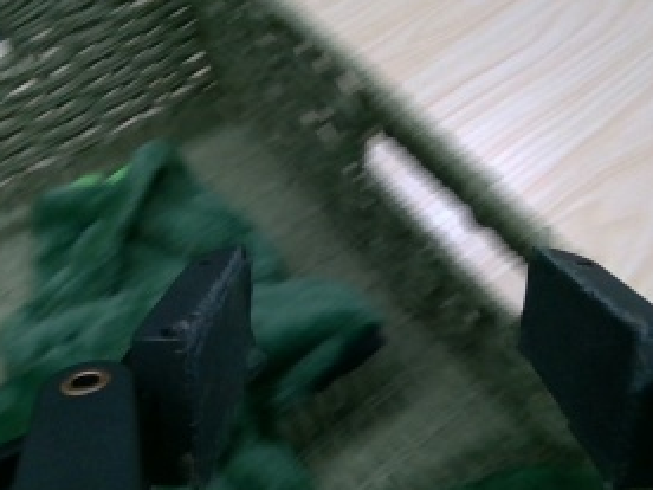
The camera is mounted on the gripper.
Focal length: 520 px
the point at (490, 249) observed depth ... 266 mm
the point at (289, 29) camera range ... 192 mm
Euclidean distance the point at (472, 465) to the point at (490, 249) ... 108 mm
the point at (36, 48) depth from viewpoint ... 243 mm
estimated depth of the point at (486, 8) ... 364 mm
